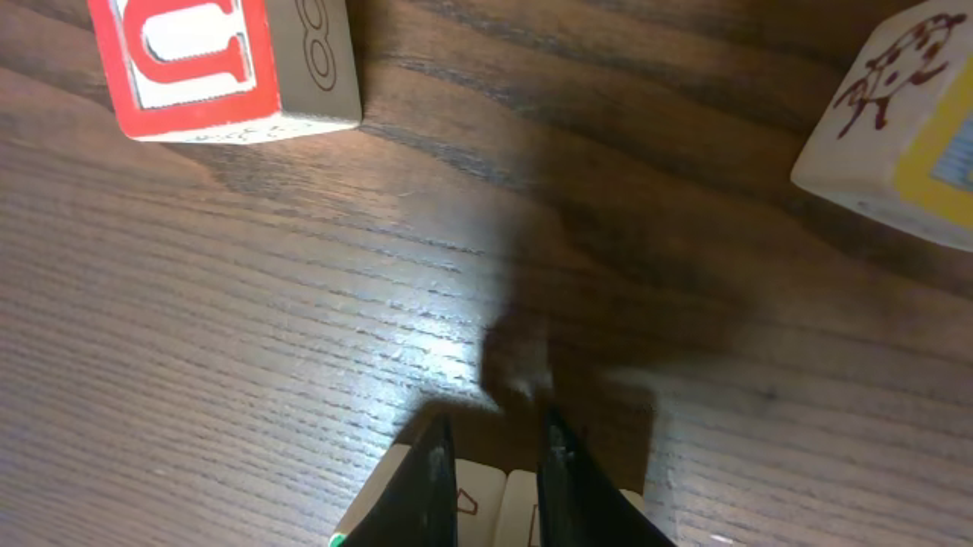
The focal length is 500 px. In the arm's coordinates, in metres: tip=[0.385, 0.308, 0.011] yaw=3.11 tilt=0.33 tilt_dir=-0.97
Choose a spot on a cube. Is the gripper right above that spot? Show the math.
Cube: pixel (231, 69)
Spot straight below the gripper: (497, 412)
Error right in the image ≈ -0.035 m
Error up in the image ≈ 0.069 m
Image right, in the arm's axes = (cos(yaw), sin(yaw)) = (cos(3.11), sin(3.11)) = (-1.000, 0.032)
Image up, in the arm's axes = (-sin(yaw), cos(yaw)) = (-0.032, -1.000)
Move = error right × image right + error up × image up = -0.035 × (-1.000, 0.032) + 0.069 × (-0.032, -1.000) = (0.033, -0.070) m
New position = tip + move = (0.385, 0.308) + (0.033, -0.070) = (0.418, 0.238) m
Distance to move = √(0.033² + (-0.070)²) = 0.077 m
Lined up (within 0.02 m)? 0.077 ≥ 0.02, so no
